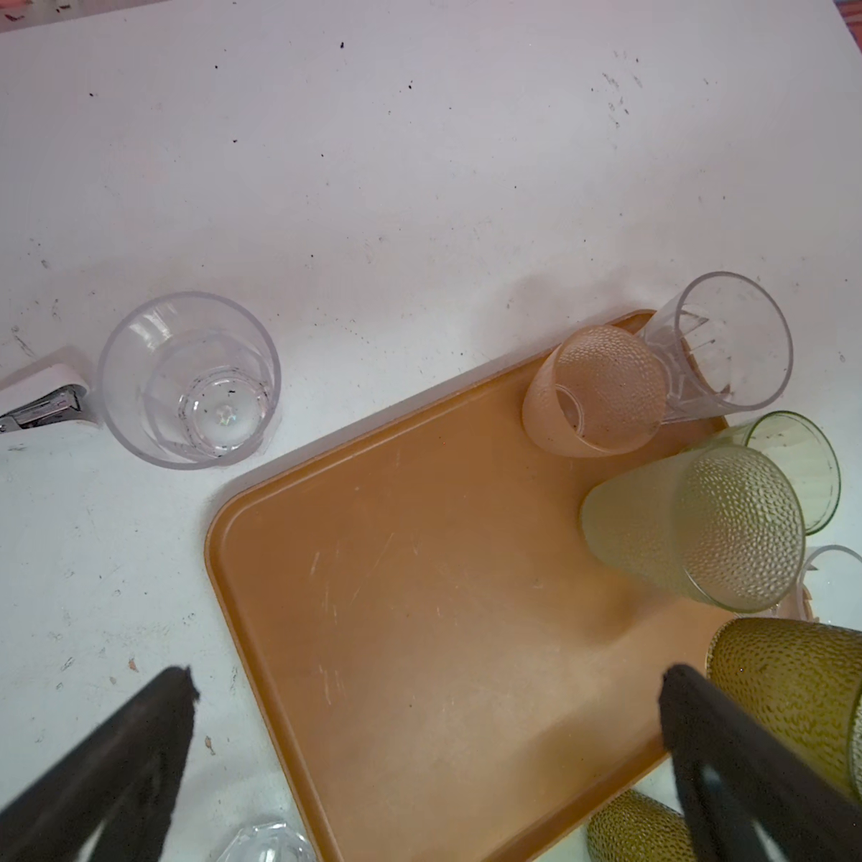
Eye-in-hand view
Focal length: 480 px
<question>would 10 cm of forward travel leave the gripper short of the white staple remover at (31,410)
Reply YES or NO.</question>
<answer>YES</answer>
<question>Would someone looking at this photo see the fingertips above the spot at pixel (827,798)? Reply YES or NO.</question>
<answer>YES</answer>
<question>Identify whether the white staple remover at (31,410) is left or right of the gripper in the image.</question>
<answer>left</answer>
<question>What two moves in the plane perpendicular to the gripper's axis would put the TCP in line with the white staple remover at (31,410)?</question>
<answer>left by 22.5 cm and down by 3.1 cm</answer>
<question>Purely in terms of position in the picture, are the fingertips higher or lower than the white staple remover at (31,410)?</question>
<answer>lower</answer>
